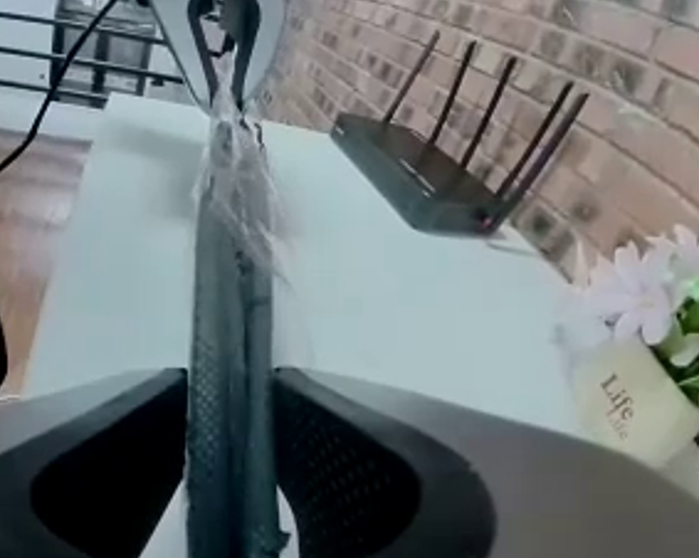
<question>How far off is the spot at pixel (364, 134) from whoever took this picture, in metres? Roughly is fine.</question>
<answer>0.52 metres</answer>
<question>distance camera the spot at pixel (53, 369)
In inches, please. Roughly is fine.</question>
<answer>6 inches</answer>
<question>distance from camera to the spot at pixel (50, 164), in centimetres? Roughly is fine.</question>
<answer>126 centimetres</answer>
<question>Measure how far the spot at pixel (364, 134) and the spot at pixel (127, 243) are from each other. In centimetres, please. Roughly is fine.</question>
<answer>39 centimetres</answer>
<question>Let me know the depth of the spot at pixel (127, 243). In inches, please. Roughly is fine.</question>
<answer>9 inches</answer>
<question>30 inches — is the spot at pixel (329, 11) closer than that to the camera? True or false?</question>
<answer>false</answer>
